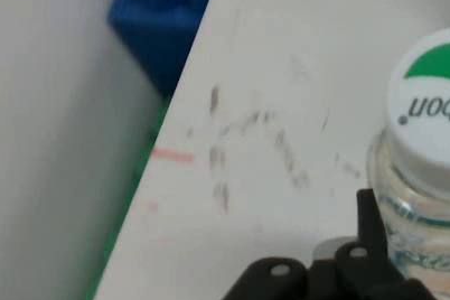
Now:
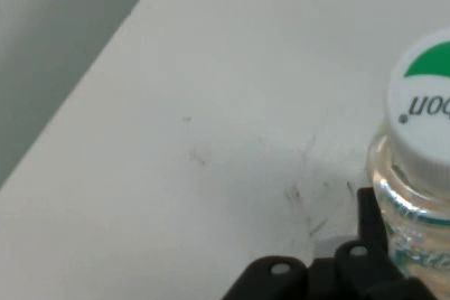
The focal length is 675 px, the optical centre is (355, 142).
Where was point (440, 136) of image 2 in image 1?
moved
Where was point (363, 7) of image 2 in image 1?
[301, 244]
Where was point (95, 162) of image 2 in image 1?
out of view
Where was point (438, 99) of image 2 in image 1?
moved
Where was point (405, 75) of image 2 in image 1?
moved
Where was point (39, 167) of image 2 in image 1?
out of view
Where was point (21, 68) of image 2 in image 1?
out of view
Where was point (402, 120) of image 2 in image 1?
moved
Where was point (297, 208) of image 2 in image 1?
out of view
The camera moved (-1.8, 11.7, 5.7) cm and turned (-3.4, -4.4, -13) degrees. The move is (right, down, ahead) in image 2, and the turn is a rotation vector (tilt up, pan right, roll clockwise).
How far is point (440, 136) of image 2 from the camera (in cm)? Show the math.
In image 1: it moved, so can't triangulate
Depth by eye ≈ 14.6 cm
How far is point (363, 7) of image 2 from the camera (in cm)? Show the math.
In image 1: (301, 244)
Lens distortion: small
With the camera's turn undone = (301, 244) rotated by (3.4, 4.4, 13) degrees = (336, 195)
Disparity in y = 195 − 7 = 188 px
Pixels from centre = 195 − 142 = 53 px
Depth = (focal length × move down − pixels from centre × move ahead) ÷ disparity = (675 × 11.7 − 53 × 5.7) ÷ 188 = (7897.5 − 302.1) ÷ 188 = 7595.4 ÷ 188 = 40.4 cm
